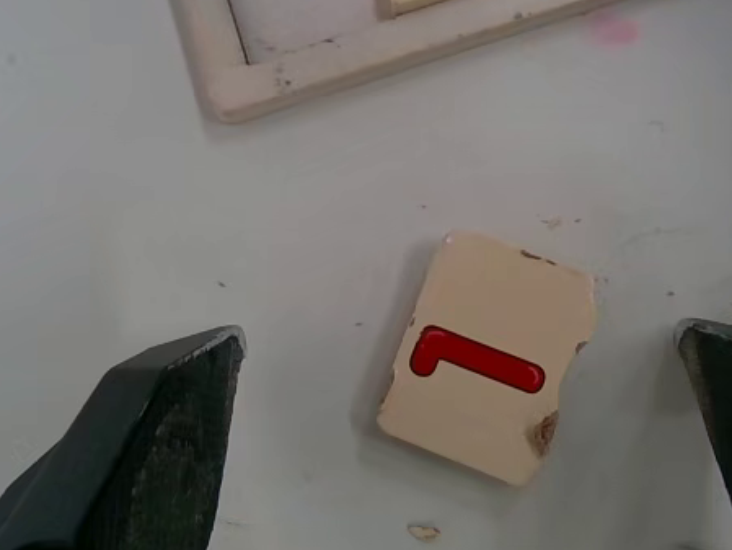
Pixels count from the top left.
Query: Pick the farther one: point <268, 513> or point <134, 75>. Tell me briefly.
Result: Seen from the camera, of point <268, 513> and point <134, 75> the further one is point <134, 75>.
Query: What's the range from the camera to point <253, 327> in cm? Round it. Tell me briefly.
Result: The estimated depth of point <253, 327> from the camera is 11 cm.
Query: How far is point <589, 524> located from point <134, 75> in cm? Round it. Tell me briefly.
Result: The direct distance between point <589, 524> and point <134, 75> works out to 11 cm.
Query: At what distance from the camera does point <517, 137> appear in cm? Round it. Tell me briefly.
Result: Point <517, 137> sits 11 cm from the camera.
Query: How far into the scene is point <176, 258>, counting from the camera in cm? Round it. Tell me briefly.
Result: Point <176, 258> is at a depth of 11 cm.
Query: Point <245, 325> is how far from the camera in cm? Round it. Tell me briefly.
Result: Seen from the camera, point <245, 325> lies at a depth of 11 cm.
